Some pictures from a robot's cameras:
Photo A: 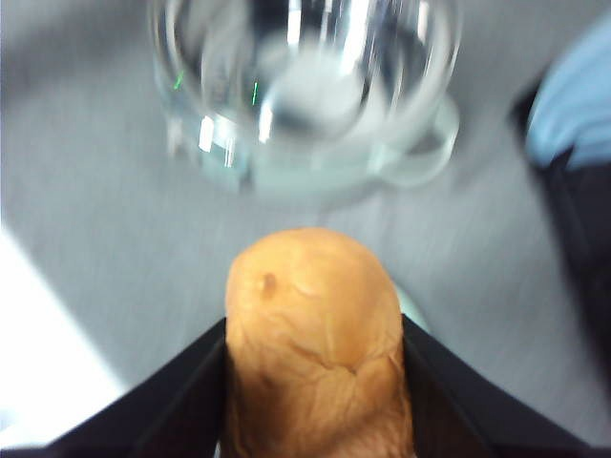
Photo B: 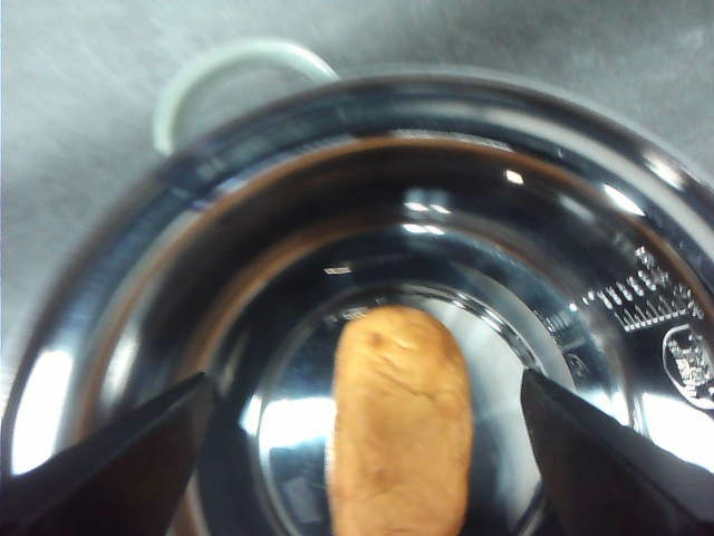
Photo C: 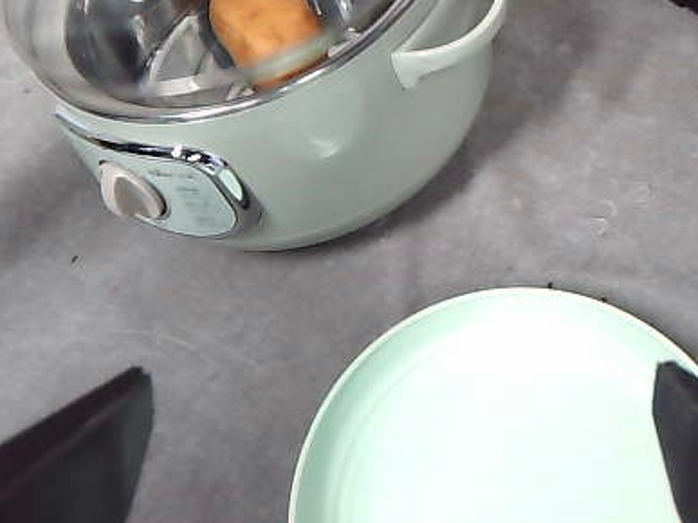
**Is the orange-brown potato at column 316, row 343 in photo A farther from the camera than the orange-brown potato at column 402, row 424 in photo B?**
Nope.

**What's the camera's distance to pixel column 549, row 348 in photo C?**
15.5 in.

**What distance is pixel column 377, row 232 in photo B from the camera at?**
8.7 in.

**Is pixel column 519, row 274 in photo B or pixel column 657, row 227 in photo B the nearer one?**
Pixel column 657, row 227 in photo B.

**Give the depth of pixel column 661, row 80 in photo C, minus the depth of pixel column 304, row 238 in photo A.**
13.7 in.

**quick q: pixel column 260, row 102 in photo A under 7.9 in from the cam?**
Nope.

